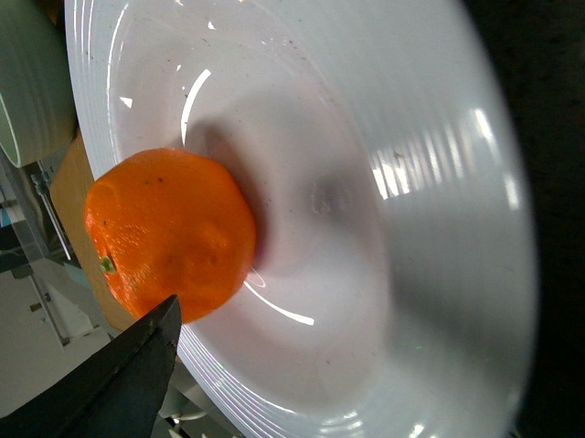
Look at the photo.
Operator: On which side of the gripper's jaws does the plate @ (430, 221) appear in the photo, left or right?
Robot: Right
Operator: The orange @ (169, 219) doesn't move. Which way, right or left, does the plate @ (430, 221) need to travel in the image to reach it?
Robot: Left
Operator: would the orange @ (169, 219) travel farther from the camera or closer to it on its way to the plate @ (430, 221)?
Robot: Closer
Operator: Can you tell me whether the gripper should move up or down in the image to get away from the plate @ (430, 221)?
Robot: Down
